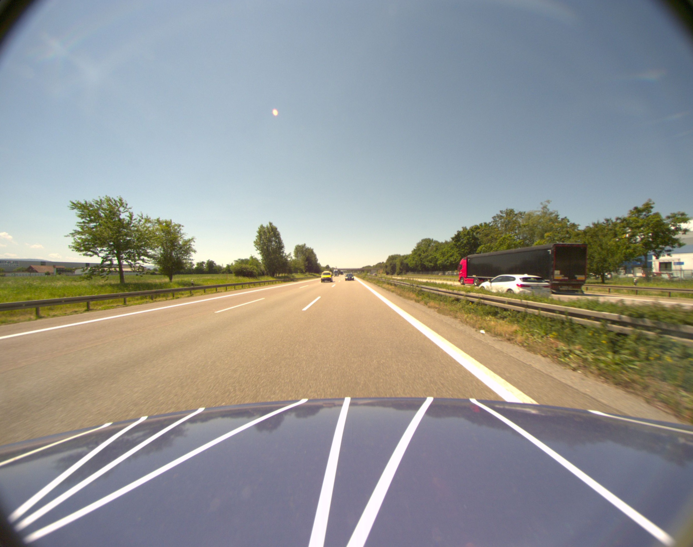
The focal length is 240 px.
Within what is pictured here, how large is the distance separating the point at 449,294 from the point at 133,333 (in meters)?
11.3

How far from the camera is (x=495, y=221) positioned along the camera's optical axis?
197 feet

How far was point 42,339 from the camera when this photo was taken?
278 inches

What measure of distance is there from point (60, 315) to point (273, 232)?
46.4m

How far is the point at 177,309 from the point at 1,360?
787 centimetres

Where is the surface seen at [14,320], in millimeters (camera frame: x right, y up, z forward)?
(-14194, -1893, 10371)

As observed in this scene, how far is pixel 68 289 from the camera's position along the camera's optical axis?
15.1m

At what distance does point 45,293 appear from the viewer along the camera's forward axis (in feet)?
44.4

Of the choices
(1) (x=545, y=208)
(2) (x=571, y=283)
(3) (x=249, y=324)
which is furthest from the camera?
(1) (x=545, y=208)

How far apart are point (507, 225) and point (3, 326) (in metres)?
69.8

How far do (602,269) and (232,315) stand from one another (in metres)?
23.1

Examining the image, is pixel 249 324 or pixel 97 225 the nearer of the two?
pixel 249 324

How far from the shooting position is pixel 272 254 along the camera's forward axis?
58.1 metres

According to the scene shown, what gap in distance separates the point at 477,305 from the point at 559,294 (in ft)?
15.0

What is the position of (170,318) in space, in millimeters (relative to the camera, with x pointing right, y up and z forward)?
(-7309, -1731, 10043)

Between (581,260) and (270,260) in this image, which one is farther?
(270,260)

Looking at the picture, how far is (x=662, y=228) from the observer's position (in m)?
29.4

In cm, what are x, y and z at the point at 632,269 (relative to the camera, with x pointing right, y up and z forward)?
(3617, 82, 3097)

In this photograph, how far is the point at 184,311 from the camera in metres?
12.0

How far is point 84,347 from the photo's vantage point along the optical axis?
6048mm

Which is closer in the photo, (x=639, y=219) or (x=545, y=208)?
(x=639, y=219)

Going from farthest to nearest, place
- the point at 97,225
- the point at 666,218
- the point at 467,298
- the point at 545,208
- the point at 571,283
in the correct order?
1. the point at 545,208
2. the point at 666,218
3. the point at 97,225
4. the point at 571,283
5. the point at 467,298

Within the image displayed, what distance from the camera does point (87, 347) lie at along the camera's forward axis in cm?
607
